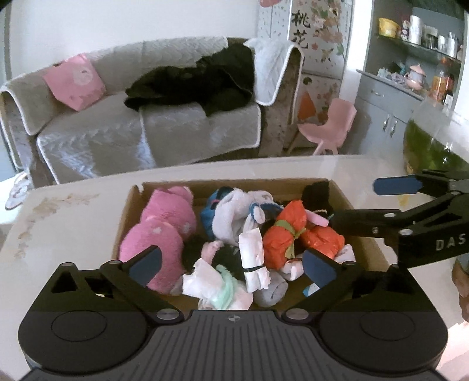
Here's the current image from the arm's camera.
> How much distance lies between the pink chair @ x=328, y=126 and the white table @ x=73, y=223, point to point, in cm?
It comes to 148.3 cm.
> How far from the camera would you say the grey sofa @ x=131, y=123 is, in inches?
The camera is 35.6 in from the grey sofa @ x=131, y=123.
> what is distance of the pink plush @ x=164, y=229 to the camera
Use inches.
It's roughly 9.0 in from the lens.
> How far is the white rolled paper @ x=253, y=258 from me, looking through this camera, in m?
0.206 m, roughly.
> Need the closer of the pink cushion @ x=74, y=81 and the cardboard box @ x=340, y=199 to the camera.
Pretty sure it's the cardboard box.
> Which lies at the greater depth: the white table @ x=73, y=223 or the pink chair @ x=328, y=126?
The pink chair sits farther back.
